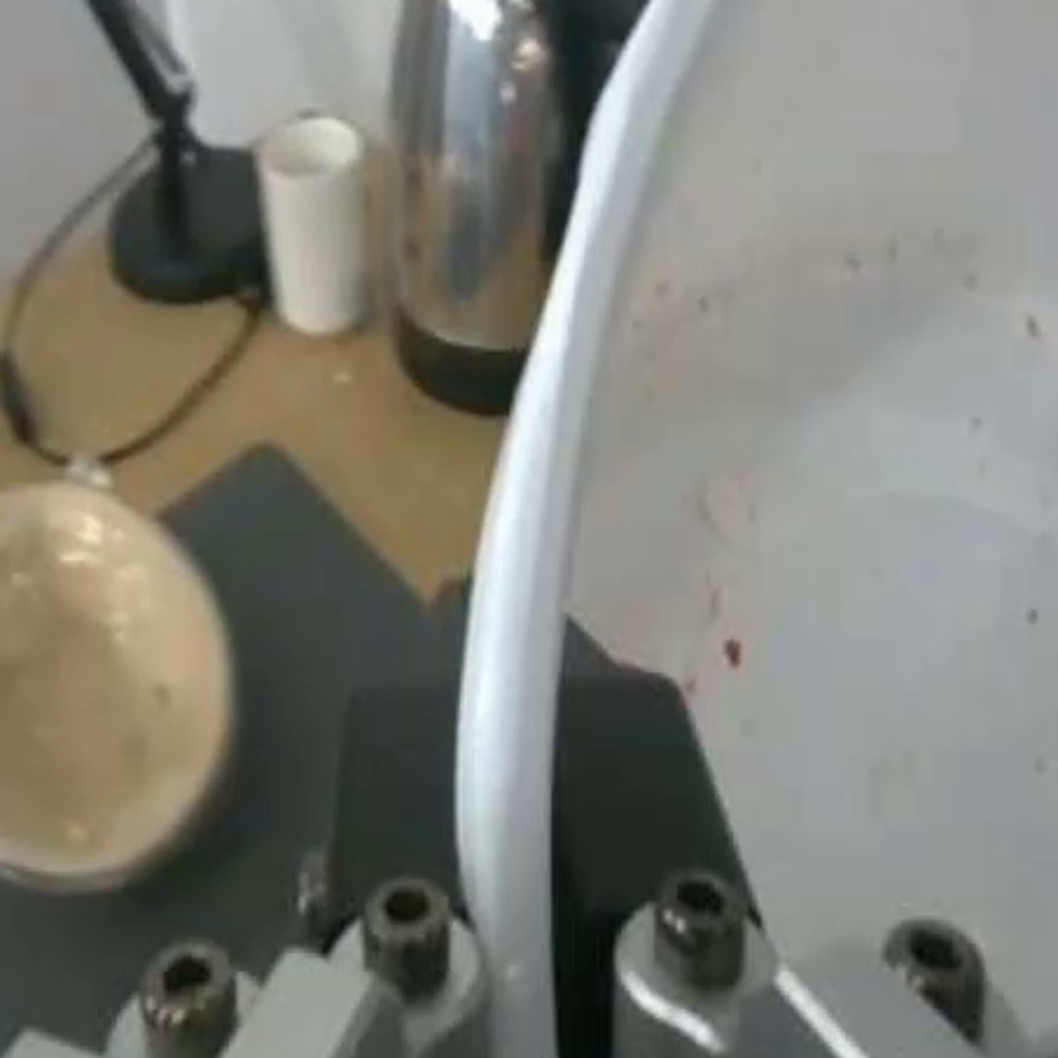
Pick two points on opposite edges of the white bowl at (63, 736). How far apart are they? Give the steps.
True size ≈ 20.3 cm
Endpoints: (63, 484), (63, 888)
Apparent size = 888 - 484 = 404 px
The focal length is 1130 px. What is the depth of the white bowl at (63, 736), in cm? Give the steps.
Distance from the camera = focal length · true size / apparent size = 1130 · 20.3 / 404 = 56.8 cm
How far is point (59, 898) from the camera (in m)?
0.551
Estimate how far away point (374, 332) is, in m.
0.814
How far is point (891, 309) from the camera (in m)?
0.186
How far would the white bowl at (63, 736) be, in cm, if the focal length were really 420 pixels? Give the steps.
Distance from the camera = focal length · true size / apparent size = 420 · 20.3 / 404 = 21.1 cm
